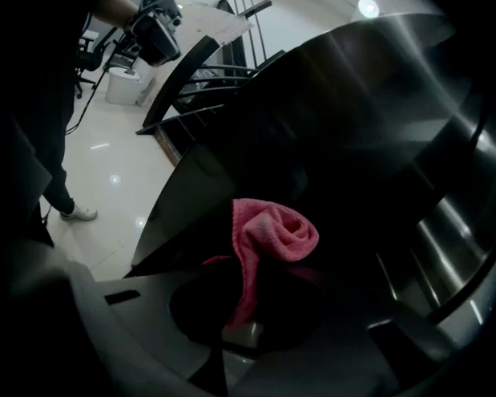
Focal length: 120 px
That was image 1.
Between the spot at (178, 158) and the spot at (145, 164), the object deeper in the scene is the spot at (178, 158).
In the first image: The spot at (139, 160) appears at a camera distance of 89.4 centimetres.
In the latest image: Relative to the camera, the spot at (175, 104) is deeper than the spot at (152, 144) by 66.9 centimetres.
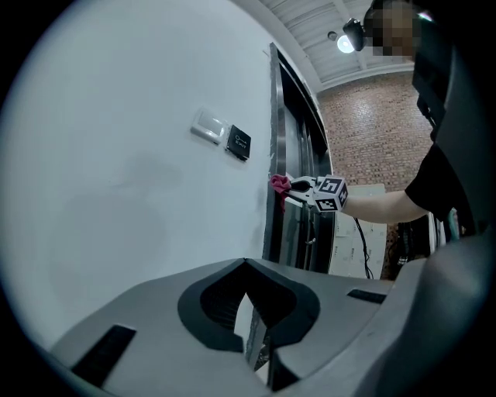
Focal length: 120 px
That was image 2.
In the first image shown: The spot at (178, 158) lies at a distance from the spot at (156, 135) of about 44.7 centimetres.
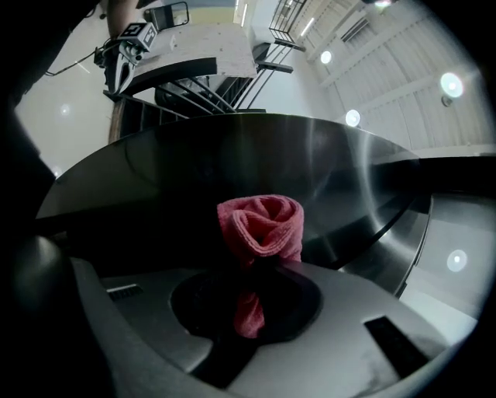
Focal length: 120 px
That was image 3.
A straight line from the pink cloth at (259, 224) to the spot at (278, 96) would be 428.3 centimetres long.
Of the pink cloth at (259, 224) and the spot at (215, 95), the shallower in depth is the pink cloth at (259, 224).
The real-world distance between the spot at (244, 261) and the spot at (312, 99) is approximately 511.4 centimetres.
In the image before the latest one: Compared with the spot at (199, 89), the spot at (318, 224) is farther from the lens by 137.5 centimetres.
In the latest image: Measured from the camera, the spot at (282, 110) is 304.0 centimetres away.
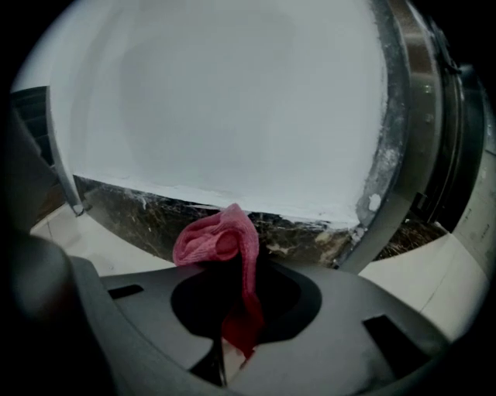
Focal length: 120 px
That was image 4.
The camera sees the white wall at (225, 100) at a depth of 6.9 centimetres.
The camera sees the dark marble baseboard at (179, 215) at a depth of 10.1 centimetres.
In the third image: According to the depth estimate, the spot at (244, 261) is 8.5 centimetres from the camera.
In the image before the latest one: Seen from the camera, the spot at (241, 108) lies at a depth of 204.1 centimetres.
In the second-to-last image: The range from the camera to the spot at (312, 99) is 314.0 centimetres.
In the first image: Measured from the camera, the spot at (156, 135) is 111.3 centimetres away.
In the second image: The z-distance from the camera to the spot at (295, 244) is 99.3 centimetres.
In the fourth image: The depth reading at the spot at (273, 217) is 9.4 centimetres.
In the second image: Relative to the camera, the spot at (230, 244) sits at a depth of 29.0 centimetres.
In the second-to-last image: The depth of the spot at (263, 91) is 284.3 centimetres.
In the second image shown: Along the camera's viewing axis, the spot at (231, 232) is 29.7 centimetres out.
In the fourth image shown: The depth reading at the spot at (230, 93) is 6.6 centimetres.
